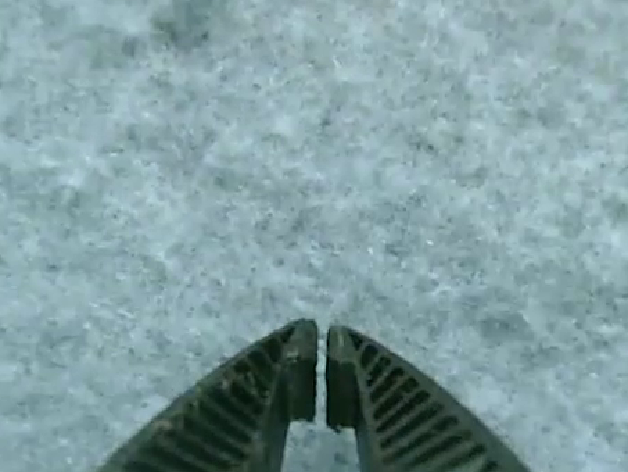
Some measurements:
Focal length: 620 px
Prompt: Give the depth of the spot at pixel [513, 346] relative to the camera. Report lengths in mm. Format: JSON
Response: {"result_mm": 132}

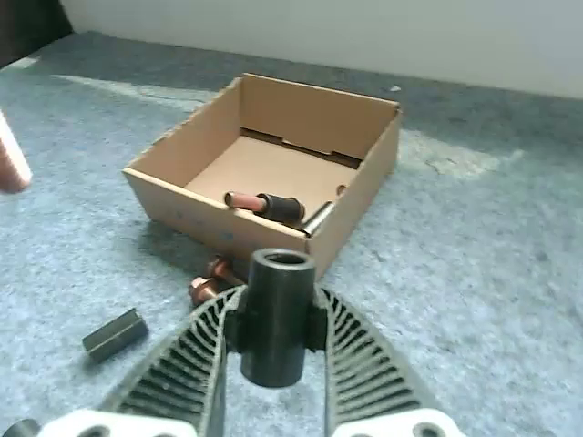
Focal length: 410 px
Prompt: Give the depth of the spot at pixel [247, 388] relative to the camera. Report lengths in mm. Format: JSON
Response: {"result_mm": 224}

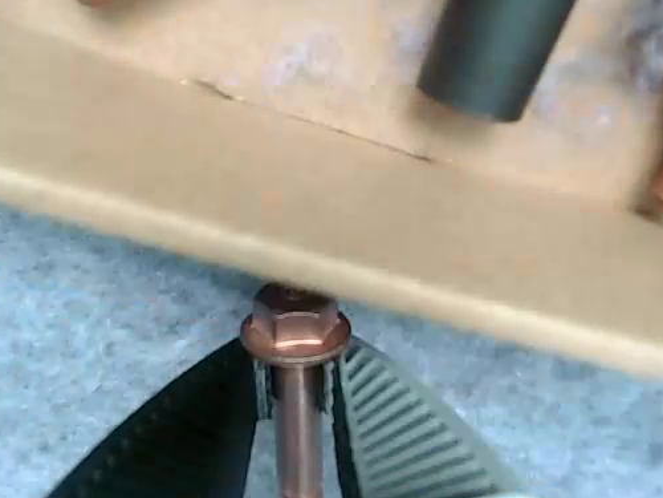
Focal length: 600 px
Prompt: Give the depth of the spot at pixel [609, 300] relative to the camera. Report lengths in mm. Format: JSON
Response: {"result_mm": 84}

